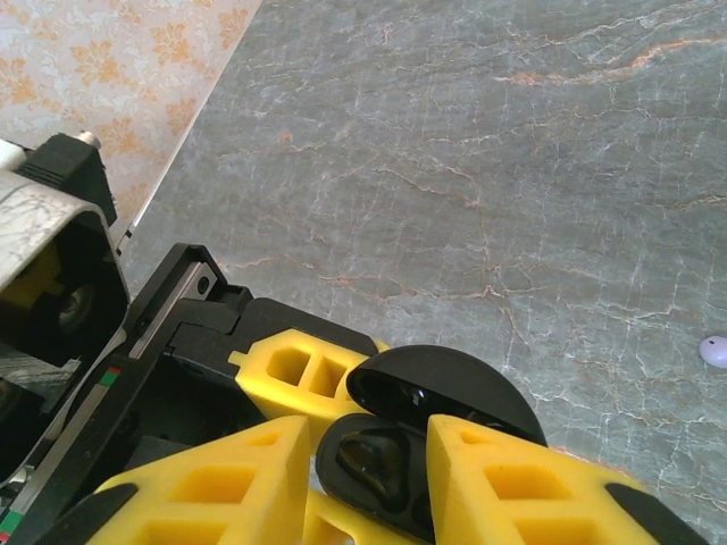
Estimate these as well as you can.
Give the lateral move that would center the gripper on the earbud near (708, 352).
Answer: right: 176 mm
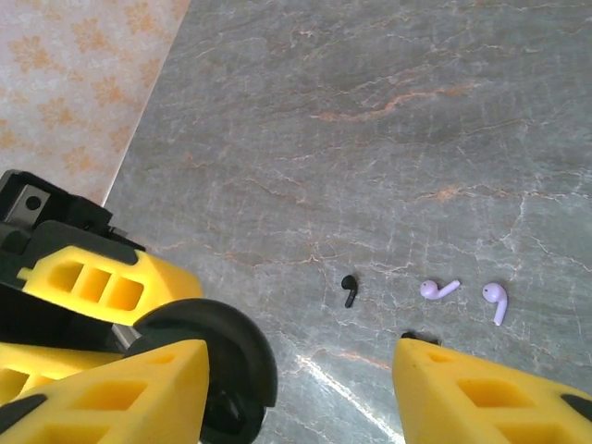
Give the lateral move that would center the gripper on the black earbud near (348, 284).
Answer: right: 47 mm
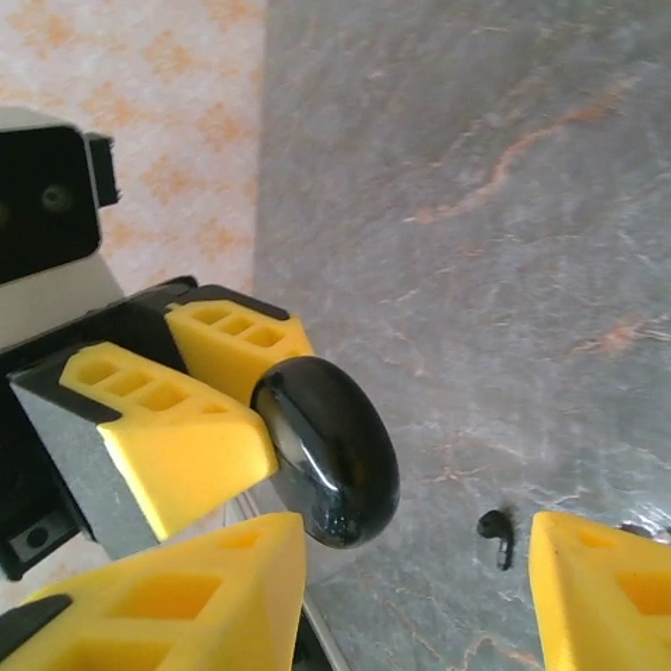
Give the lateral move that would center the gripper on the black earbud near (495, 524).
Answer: right: 42 mm
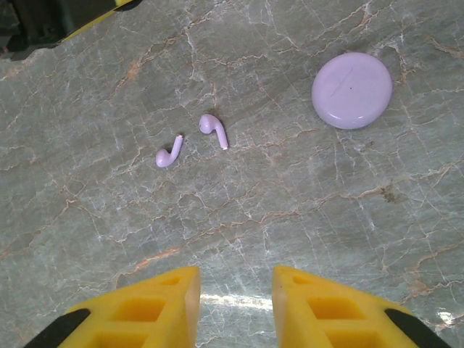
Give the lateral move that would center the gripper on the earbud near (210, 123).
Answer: left: 20 mm
